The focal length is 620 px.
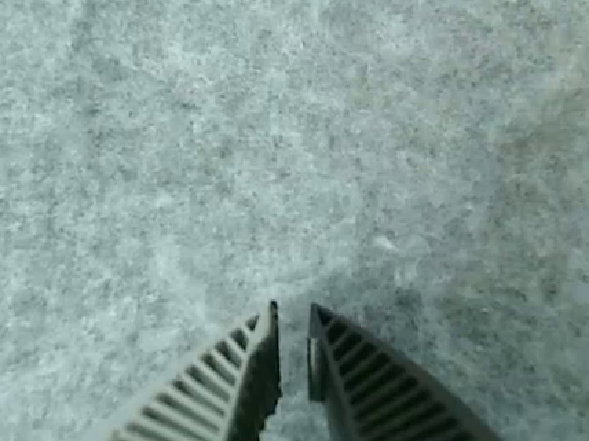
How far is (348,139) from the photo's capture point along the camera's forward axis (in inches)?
6.58

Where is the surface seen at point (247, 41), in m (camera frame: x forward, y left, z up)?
(0.175, 0.013, 0.050)

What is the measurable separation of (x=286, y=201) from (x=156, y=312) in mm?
44

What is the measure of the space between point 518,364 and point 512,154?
54 millimetres

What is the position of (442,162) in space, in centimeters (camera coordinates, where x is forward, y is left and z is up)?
(16.3, -3.9, 1.5)

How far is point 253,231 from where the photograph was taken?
0.544 ft

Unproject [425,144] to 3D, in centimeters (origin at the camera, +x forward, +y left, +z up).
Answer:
(16.4, -3.5, 2.0)

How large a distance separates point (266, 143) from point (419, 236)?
0.05 meters

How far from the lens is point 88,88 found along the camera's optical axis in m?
0.18

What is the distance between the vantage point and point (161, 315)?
16.5cm

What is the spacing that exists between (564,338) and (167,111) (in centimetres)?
11.9

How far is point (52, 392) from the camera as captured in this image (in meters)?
0.16

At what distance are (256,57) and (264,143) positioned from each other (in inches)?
1.00

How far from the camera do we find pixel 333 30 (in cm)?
17.0

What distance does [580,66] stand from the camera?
0.536ft

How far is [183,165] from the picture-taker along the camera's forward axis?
0.17 meters

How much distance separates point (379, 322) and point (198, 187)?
6.0 cm

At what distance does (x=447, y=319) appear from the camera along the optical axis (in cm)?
15.6
